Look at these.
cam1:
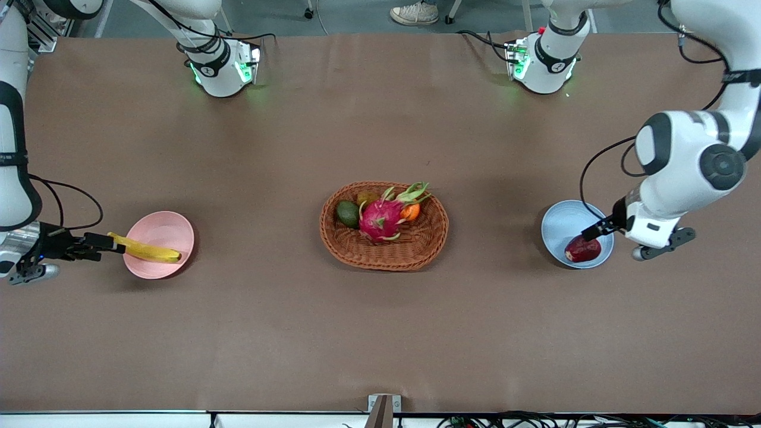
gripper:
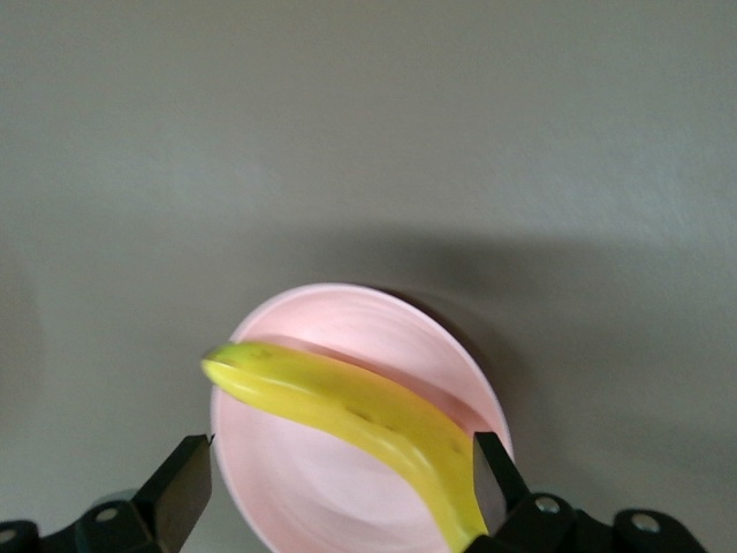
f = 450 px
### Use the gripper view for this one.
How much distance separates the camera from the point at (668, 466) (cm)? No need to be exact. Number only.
23

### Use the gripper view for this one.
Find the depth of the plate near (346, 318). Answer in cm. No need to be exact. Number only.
28

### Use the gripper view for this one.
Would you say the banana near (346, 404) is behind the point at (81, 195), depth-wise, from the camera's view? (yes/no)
No

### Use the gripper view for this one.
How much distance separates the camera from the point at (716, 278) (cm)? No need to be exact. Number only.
21

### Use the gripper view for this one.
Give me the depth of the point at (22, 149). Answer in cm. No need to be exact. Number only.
40

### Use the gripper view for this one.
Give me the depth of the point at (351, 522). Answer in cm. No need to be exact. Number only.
29

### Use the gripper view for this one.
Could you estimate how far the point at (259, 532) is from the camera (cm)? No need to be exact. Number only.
30

